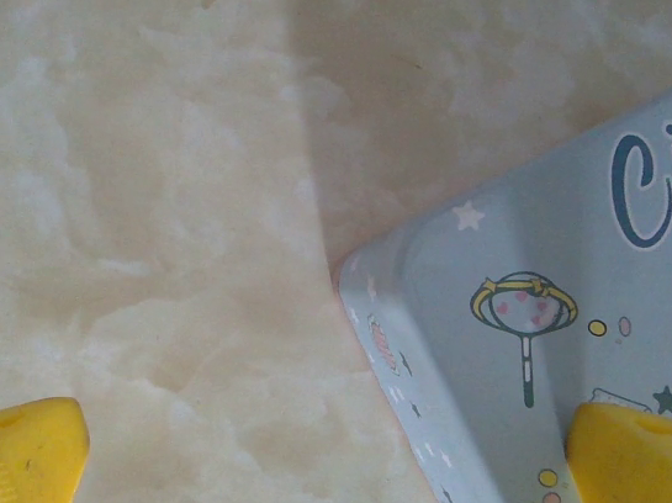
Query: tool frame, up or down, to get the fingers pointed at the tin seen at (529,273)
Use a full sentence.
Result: To aim directly at the tin seen at (529,273), the end effector must shift, in its own frame, up.
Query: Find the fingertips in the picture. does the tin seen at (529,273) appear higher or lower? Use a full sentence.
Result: The tin seen at (529,273) is higher in the picture.
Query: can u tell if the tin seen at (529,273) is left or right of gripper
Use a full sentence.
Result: With respect to the fingers, the tin seen at (529,273) is located on the right.
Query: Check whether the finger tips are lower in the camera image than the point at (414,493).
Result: No.
